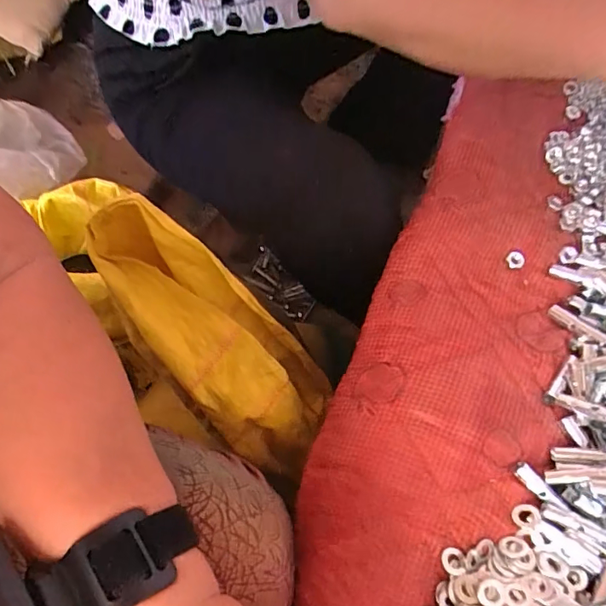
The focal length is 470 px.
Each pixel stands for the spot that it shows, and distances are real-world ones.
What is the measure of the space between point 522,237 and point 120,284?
1.067 ft

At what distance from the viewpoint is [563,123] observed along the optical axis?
49.0cm

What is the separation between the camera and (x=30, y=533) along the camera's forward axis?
0.609ft

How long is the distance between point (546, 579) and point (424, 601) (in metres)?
0.071

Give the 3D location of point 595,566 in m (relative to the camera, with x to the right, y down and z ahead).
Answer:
(0.169, 0.155, 0.273)

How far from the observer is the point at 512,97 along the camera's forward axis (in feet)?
1.538

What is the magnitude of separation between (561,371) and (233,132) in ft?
1.512

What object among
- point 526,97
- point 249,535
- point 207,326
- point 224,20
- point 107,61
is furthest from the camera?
point 107,61

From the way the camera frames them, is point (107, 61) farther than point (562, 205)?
Yes

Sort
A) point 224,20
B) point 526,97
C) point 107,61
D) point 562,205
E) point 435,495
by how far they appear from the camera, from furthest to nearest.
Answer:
point 107,61, point 224,20, point 526,97, point 562,205, point 435,495

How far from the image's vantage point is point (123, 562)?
17.4cm

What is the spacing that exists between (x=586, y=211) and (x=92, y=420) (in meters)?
0.413

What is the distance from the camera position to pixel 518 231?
1.353 feet

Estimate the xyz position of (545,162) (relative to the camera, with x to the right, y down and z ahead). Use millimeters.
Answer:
(209, -117, 463)

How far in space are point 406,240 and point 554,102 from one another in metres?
0.208

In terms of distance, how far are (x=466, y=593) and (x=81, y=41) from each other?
991 mm

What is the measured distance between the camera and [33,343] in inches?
8.69

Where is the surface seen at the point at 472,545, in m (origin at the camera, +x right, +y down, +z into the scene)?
(0.101, 0.147, 0.277)

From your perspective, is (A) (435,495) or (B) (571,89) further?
(B) (571,89)

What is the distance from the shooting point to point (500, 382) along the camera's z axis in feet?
1.097

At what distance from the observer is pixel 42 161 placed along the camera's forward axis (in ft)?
1.989

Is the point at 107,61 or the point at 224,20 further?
the point at 107,61

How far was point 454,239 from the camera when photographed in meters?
0.400
